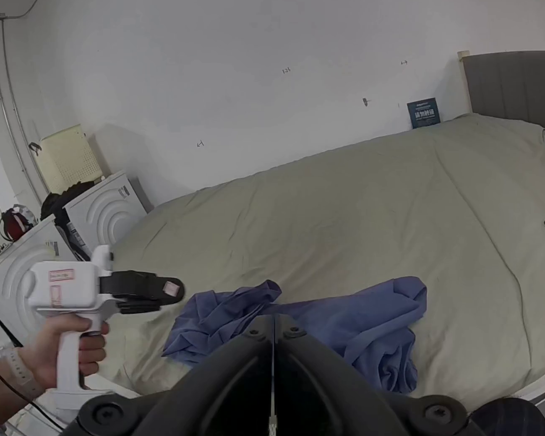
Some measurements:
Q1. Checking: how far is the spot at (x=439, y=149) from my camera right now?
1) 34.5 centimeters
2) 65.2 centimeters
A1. 2) 65.2 centimeters

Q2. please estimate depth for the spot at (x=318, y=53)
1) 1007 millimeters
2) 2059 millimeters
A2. 1) 1007 millimeters

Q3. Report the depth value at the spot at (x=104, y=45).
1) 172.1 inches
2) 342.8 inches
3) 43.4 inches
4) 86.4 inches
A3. 3) 43.4 inches

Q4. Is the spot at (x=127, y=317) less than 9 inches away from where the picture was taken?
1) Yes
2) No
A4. 2) No

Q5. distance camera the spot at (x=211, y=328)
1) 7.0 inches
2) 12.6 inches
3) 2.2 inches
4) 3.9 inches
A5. 2) 12.6 inches

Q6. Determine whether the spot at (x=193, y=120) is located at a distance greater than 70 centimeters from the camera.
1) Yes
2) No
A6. 1) Yes

